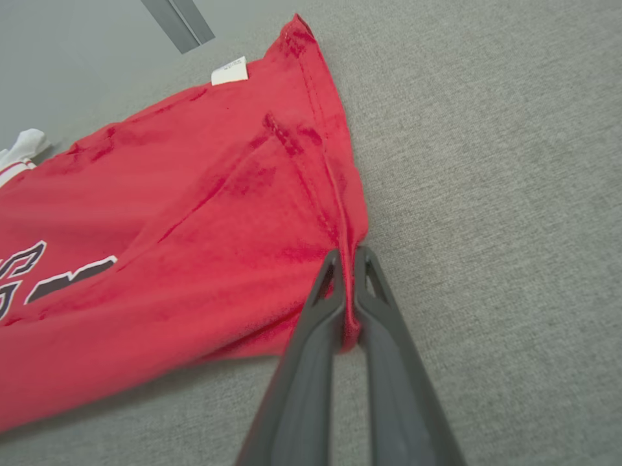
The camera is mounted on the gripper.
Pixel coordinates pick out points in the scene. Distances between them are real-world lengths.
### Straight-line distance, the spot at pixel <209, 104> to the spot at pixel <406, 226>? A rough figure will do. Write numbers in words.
Seventeen centimetres

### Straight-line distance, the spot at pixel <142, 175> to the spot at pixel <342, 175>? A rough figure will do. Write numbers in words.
Fourteen centimetres

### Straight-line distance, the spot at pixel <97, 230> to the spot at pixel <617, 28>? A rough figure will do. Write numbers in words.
Thirty-one centimetres

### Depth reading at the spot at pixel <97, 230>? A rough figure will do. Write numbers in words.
Twenty centimetres

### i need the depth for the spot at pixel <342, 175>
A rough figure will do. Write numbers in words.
Fifteen centimetres

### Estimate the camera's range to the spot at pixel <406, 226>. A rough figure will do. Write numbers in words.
Fourteen centimetres

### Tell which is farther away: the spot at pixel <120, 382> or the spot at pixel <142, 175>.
The spot at pixel <142, 175>

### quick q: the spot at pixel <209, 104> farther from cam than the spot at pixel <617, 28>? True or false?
True

